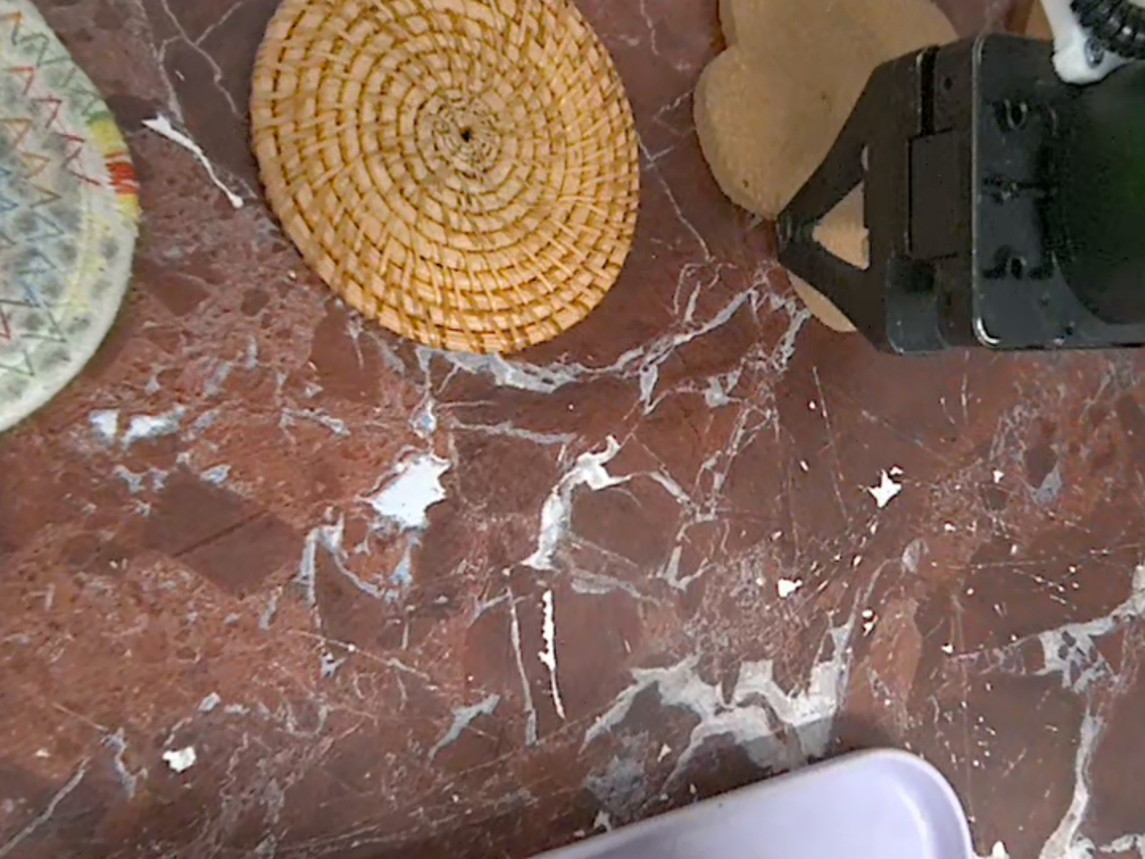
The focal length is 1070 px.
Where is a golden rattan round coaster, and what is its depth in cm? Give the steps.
Position in the image: (442, 132)
Endpoints: (253, 143), (636, 143)
Apparent span = 636 − 253 = 383 px
Physical span ≈ 10.5 cm
Depth = focal length × physical span / apparent span = 1070 × 10.5 / 383 = 29.3 cm
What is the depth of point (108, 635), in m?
0.240
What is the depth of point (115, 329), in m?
0.247
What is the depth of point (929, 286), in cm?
26.4
